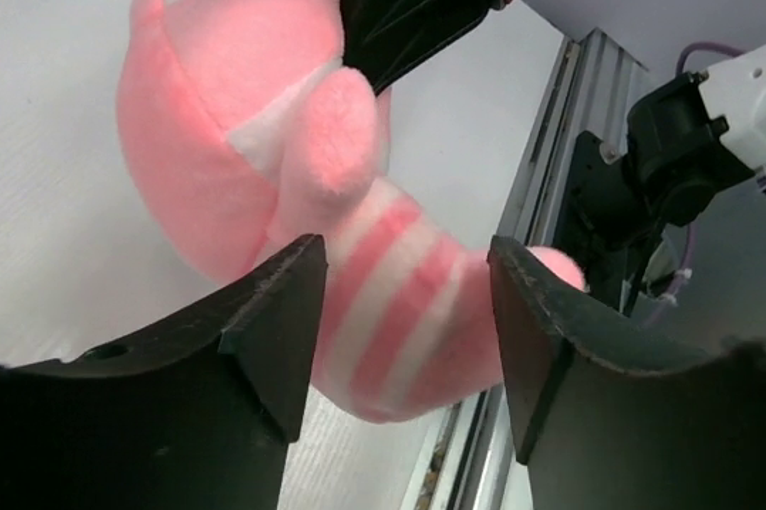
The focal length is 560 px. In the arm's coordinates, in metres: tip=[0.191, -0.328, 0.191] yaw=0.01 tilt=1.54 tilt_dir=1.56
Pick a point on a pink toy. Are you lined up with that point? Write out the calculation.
Pink toy: pixel (256, 139)
Spot straight below the gripper: (401, 250)
Gap right in the picture ≈ -0.044 m
Gap up in the picture ≈ 0.021 m
Picture right, in the arm's axes = (cos(yaw), sin(yaw)) = (cos(0.01), sin(0.01)) = (1.000, 0.010)
Picture up, in the arm's axes = (-sin(yaw), cos(yaw)) = (-0.010, 1.000)
Move = gap right × picture right + gap up × picture up = -0.044 × (1.000, 0.010) + 0.021 × (-0.010, 1.000) = (-0.044, 0.021) m
Target = tip + move = (0.191, -0.328) + (-0.044, 0.021) = (0.147, -0.307) m
Length of the move = √((-0.044)² + 0.021²) = 0.049 m
Lined up (within 0.02 m)? 0.049 ≥ 0.02, so no
